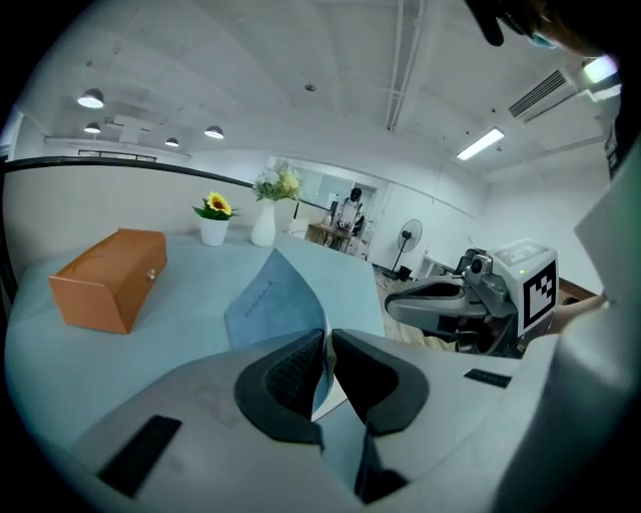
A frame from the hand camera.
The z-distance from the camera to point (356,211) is 276.9 centimeters.
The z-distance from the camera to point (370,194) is 375.6 centimeters.
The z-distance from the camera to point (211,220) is 43.1 centimeters.
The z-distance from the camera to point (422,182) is 296.9 centimeters.
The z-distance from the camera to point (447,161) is 270.4 centimeters.
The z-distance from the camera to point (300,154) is 335.8 centimeters.
